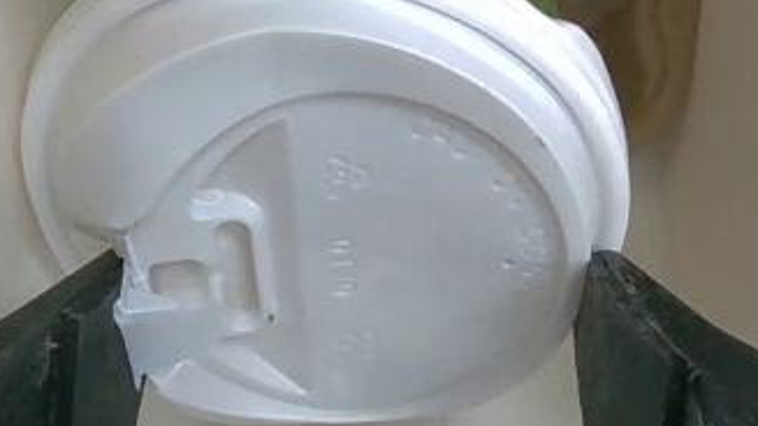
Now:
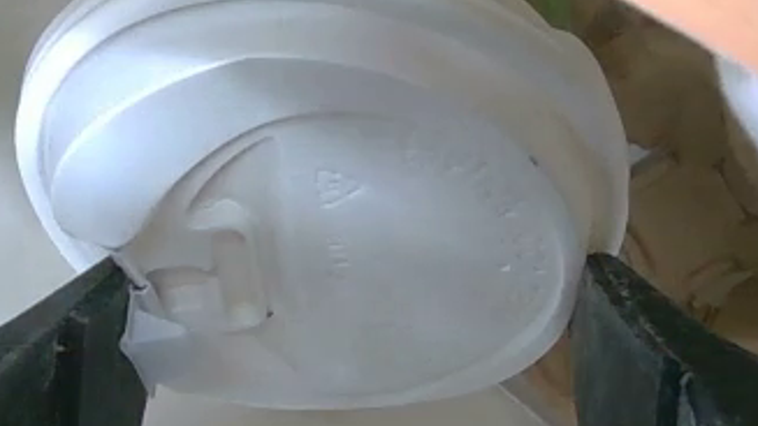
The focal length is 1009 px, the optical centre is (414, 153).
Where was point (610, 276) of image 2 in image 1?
on the gripper
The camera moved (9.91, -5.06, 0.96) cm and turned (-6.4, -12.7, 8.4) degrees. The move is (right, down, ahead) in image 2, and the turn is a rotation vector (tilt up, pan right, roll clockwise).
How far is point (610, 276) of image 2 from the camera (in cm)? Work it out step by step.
Match in image 1: it moves with the camera, so can't triangulate
Depth ≈ 13.0 cm
